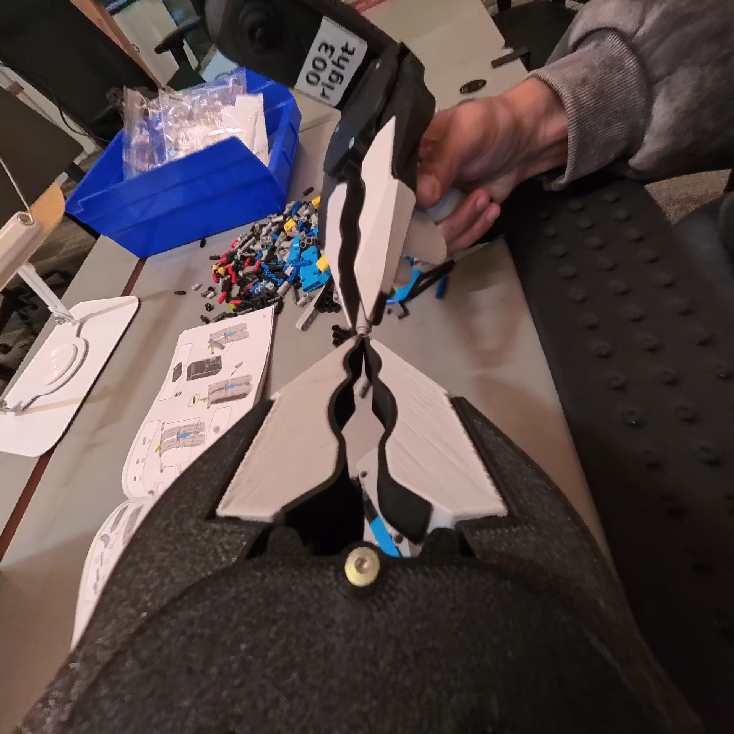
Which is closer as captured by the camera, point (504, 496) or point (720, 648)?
point (504, 496)

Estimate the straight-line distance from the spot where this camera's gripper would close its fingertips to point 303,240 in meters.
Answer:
0.24

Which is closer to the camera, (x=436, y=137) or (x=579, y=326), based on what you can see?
(x=436, y=137)

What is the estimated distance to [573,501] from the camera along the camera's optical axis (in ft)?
0.57

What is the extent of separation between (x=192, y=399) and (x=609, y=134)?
394 mm

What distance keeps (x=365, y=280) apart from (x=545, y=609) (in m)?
0.13

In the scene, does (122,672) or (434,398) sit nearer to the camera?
(122,672)

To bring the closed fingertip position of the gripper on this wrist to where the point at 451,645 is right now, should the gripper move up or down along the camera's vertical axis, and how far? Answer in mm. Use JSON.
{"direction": "down", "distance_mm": 53}

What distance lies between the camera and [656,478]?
0.15 metres

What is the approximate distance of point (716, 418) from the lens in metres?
0.15

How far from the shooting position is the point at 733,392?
0.16 meters

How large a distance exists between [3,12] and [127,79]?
0.32 m

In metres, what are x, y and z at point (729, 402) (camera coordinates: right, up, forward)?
(0.183, -0.018, 0.155)

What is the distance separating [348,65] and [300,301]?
183mm

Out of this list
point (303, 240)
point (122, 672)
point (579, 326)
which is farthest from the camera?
point (303, 240)

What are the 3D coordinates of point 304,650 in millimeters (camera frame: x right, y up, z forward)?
(-9, -39, 43)

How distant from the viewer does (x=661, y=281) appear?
0.19 metres

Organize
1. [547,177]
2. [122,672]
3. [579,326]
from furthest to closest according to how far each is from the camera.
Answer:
[547,177], [579,326], [122,672]

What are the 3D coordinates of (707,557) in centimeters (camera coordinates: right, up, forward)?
(14.8, -8.3, 13.4)

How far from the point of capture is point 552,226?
0.793 ft

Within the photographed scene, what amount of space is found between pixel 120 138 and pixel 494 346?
2.181ft

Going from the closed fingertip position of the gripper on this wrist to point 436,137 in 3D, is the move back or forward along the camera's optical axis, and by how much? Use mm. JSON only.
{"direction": "forward", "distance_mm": 26}

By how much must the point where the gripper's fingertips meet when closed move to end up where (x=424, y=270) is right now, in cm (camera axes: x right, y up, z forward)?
(5.4, 7.6, 13.6)

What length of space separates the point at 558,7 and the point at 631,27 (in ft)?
3.85

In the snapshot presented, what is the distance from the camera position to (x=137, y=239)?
455 mm

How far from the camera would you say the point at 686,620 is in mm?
129

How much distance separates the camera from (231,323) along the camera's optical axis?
34.0 centimetres
